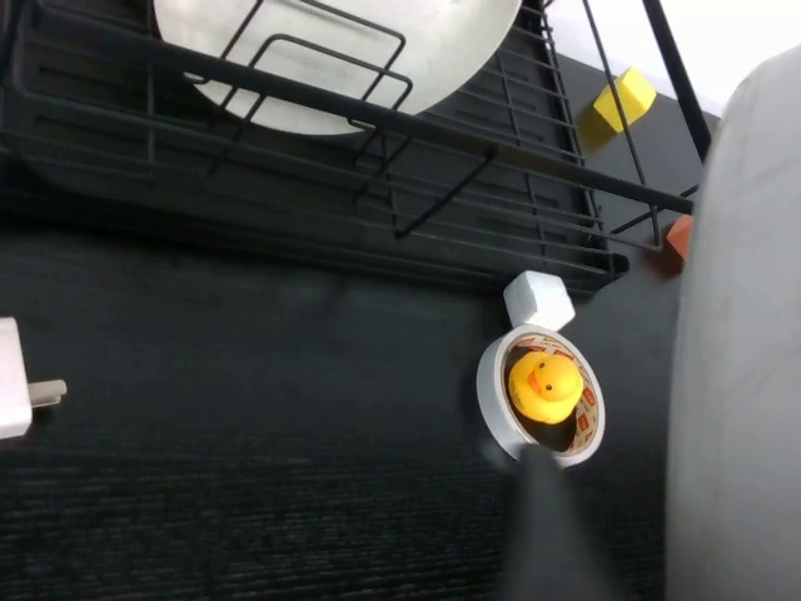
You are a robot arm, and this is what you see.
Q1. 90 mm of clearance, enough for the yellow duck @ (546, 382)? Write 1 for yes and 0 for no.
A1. 1

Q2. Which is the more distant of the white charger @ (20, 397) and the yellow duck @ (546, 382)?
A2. the yellow duck

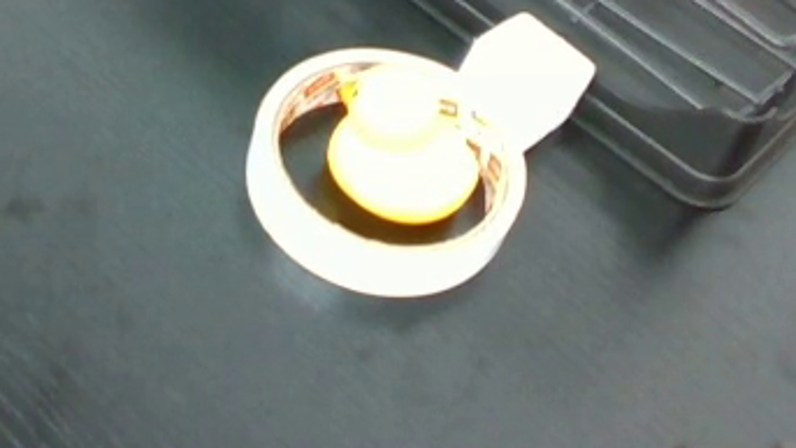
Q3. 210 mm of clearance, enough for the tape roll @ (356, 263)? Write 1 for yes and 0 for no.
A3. 1

